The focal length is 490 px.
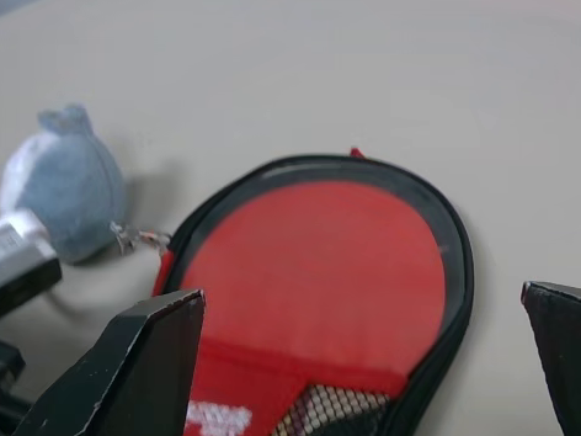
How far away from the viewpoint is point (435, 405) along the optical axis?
0.214 meters

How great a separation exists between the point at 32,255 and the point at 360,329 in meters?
0.156

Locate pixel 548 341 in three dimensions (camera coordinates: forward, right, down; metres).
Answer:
(0.090, 0.049, 0.024)

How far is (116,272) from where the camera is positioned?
0.988 feet

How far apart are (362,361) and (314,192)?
12.2cm

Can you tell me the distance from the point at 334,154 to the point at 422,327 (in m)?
0.140

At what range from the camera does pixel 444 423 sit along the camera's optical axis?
0.680 ft

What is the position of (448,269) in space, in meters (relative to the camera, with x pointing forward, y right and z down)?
(0.255, 0.084, 0.027)

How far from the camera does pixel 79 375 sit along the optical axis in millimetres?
65

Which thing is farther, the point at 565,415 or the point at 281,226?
the point at 281,226

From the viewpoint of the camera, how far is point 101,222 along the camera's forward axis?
308 mm

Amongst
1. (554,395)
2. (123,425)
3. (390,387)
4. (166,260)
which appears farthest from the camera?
(166,260)

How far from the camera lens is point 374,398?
0.687ft

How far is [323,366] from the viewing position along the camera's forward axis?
8.91 inches

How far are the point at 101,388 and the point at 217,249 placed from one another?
23.1 cm

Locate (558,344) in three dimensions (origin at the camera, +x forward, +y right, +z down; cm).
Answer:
(8.6, 4.9, 2.3)

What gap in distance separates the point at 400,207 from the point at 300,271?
73 millimetres

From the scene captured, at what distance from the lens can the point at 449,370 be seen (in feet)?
0.736

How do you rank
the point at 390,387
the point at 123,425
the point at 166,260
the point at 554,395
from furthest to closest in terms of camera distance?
1. the point at 166,260
2. the point at 390,387
3. the point at 554,395
4. the point at 123,425

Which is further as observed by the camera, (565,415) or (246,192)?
(246,192)

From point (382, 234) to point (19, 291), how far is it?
0.186 metres

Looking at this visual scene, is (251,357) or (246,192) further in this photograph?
(246,192)

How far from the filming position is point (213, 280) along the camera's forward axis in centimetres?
27.6
